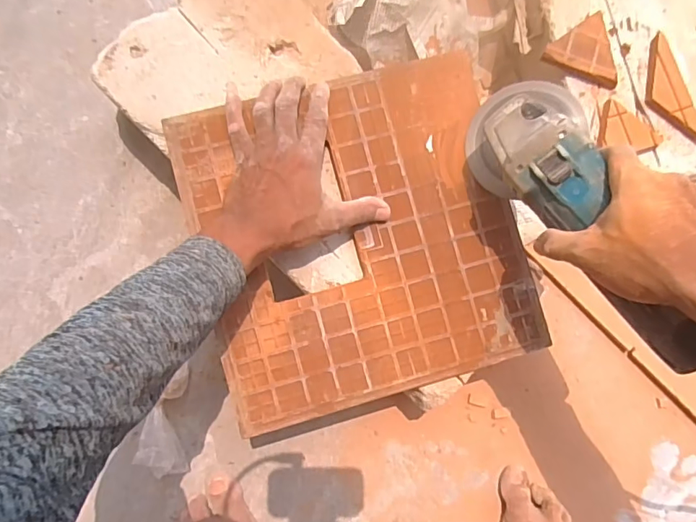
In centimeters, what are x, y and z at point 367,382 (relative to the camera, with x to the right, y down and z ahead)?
(1.8, 11.0, 44.6)

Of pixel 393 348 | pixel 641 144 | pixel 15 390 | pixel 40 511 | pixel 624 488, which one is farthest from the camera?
pixel 624 488

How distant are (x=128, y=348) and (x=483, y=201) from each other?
33.3 centimetres

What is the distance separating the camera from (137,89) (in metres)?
0.465

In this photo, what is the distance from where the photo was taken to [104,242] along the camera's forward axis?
1.796ft

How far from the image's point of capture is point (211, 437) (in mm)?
537

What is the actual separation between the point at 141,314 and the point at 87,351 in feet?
0.132

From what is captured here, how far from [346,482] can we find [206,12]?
51.1cm

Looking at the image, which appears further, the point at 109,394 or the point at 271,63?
the point at 271,63

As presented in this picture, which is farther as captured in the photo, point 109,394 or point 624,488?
point 624,488

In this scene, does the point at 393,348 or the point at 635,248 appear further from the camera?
the point at 393,348

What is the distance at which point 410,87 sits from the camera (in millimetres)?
474

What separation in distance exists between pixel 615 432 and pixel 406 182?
39.5cm

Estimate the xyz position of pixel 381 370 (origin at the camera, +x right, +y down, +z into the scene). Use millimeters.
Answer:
(31, 100, 449)

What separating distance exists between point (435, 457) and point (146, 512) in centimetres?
32.1

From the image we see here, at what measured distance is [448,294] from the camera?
18.12 inches

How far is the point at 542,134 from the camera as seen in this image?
0.371 metres

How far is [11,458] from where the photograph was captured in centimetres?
23.6

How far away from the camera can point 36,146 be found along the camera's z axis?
54.9 centimetres

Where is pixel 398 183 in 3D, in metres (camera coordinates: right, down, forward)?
(0.048, -0.074, 0.466)

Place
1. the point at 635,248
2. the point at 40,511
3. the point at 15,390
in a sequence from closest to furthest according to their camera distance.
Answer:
the point at 40,511 → the point at 15,390 → the point at 635,248

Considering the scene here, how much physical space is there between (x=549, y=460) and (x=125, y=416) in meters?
0.479

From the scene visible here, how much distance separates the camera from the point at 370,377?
44.7 cm
